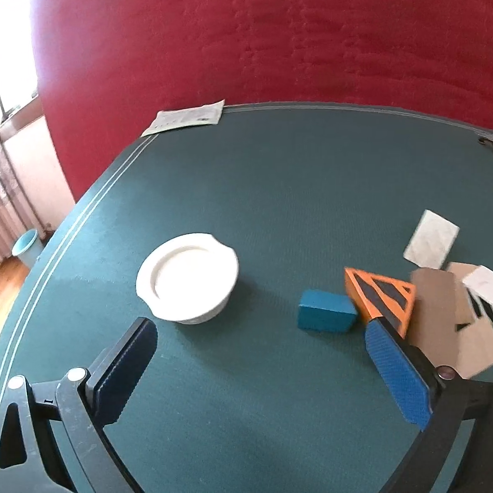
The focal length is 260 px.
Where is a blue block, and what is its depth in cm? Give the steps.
Position in the image: (326, 311)
Endpoints: (297, 308), (358, 316)
Size in the image = sqrt((358 - 297)^2 + (316 - 308)^2) = 62 px
Actual size ≈ 3.1 cm
Depth = focal length * actual size / size in the image = 260 * 3.1 / 62 = 13.0 cm
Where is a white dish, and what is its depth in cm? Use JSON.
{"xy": [189, 277], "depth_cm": 15.0}
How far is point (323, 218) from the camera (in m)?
0.205
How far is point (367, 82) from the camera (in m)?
0.395
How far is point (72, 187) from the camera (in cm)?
65.0
